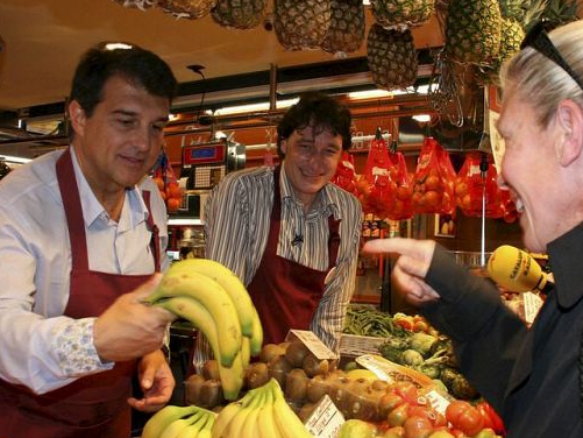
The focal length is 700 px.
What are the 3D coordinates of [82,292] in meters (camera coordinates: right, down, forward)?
(-0.74, 0.26, 2.56)

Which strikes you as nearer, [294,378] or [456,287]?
[456,287]

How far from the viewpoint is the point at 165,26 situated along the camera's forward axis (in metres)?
6.79

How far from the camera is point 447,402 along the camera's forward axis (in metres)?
2.85

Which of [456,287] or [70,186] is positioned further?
[70,186]

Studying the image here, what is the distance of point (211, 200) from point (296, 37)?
5.29 ft

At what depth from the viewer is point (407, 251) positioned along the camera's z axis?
1.84 m

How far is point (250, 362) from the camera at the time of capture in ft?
9.19

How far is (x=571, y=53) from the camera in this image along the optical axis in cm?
140

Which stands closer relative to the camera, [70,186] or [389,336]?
[70,186]

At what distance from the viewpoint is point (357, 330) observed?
5.45 m

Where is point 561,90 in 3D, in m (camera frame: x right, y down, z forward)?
(0.55, -0.26, 1.41)

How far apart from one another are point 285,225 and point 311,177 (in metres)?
0.33

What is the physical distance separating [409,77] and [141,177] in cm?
145

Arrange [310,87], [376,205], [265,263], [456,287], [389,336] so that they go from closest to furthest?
1. [456,287]
2. [265,263]
3. [389,336]
4. [376,205]
5. [310,87]

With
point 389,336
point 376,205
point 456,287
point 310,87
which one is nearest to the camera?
point 456,287

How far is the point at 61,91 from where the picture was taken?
9786 millimetres

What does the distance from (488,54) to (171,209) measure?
496cm

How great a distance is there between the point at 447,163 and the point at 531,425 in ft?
17.6

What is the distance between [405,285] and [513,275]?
5.93ft

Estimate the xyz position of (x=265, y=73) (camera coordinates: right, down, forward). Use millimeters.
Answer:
(-312, -1786, 8705)

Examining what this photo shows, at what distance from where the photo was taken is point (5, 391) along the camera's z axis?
2.55 m

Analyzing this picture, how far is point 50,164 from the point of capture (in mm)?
2715
